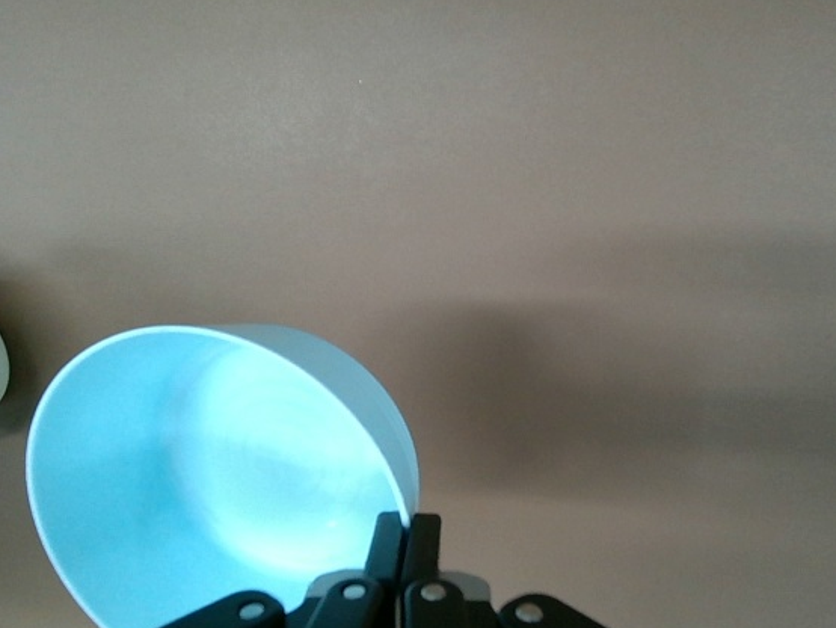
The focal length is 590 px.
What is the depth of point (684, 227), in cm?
30.6
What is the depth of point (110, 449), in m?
0.184
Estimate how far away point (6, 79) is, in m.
0.345
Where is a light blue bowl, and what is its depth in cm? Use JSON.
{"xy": [210, 462], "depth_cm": 20.3}
